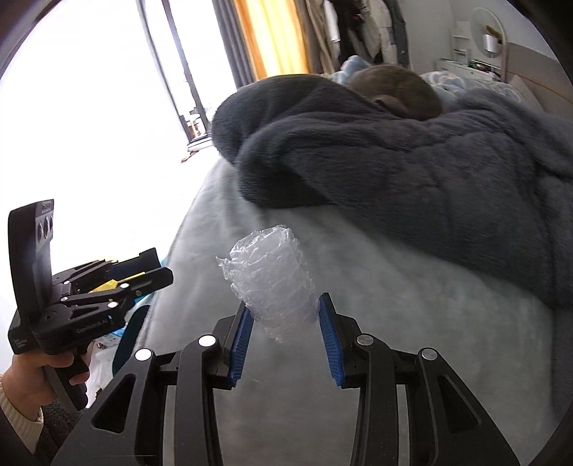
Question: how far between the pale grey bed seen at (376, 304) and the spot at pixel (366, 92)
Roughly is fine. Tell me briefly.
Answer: Around 42 centimeters.

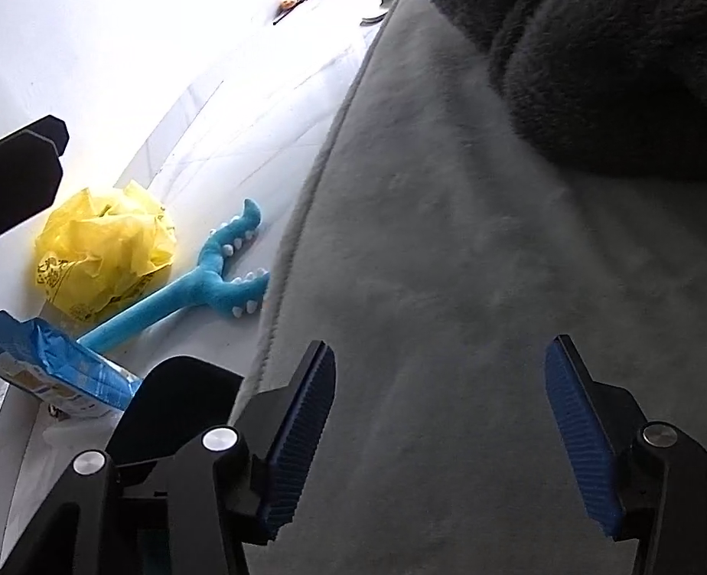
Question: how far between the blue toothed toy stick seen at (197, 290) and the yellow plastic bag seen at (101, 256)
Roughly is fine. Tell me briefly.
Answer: Around 24 centimeters.

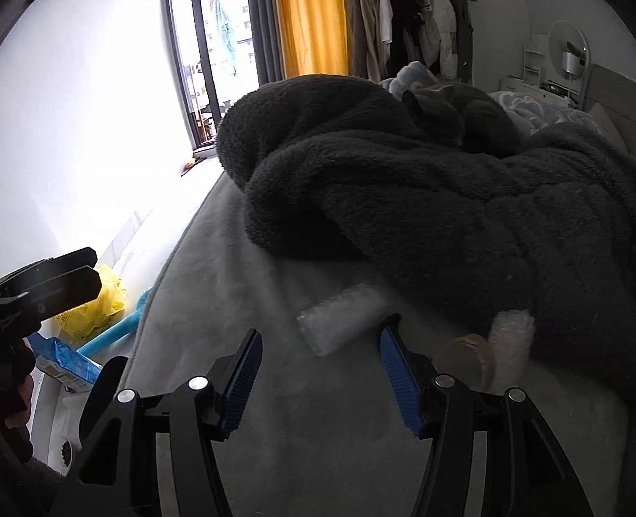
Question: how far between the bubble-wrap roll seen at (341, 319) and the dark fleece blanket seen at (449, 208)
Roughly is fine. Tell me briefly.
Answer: Around 12 centimeters.

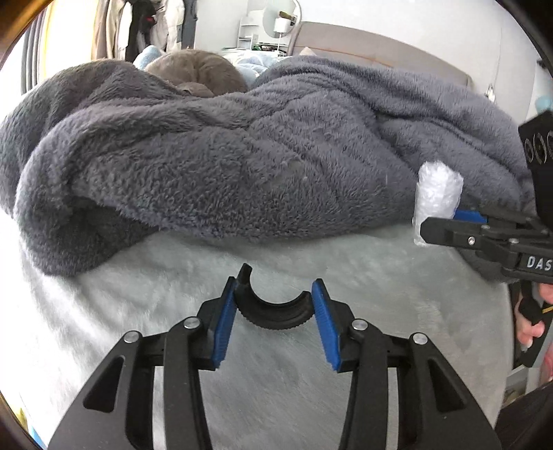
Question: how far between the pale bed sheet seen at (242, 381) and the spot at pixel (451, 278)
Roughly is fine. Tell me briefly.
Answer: Around 24 centimeters.

